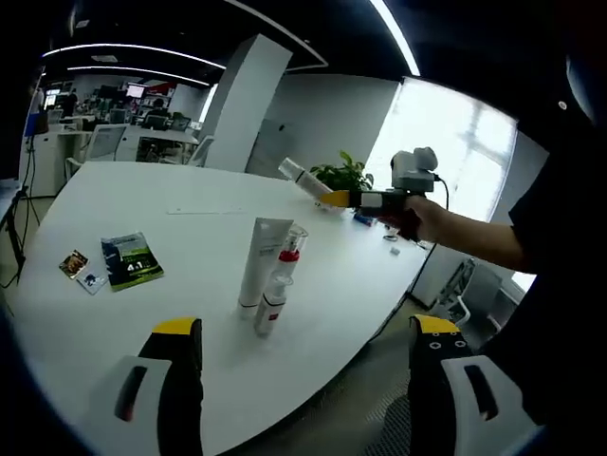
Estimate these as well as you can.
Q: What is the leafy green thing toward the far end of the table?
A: It is a plant.
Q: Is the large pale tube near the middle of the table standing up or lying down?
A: It is standing up.
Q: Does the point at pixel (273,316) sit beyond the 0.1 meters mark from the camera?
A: Yes
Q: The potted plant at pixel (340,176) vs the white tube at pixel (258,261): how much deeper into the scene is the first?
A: 0.80 meters
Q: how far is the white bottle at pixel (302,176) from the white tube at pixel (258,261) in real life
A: 0.16 meters
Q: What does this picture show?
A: In an office, a person's hand holds a yellow-tipped gripper at a white bottle-like container over a white table with other containers and small packets on it.
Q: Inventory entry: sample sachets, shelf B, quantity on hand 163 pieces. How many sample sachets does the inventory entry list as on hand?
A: The entry lists 163 pieces on hand.
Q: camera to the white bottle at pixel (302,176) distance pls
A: 0.33 meters
